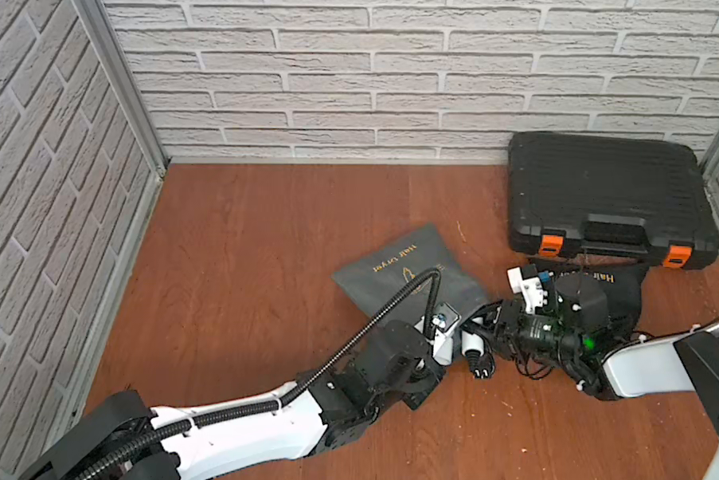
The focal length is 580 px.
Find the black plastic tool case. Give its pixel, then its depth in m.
(659, 202), 1.069 m
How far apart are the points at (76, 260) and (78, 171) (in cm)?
14.9
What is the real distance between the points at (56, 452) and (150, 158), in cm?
86.5
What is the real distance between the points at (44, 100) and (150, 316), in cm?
38.4
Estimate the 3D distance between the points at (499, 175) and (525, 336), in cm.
46.3
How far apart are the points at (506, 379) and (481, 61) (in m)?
0.58
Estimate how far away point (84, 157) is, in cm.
98.8
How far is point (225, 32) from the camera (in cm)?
103.6
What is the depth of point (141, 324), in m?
0.99
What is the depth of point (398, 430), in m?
0.87
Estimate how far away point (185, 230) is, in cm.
111.4
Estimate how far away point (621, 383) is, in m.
0.70
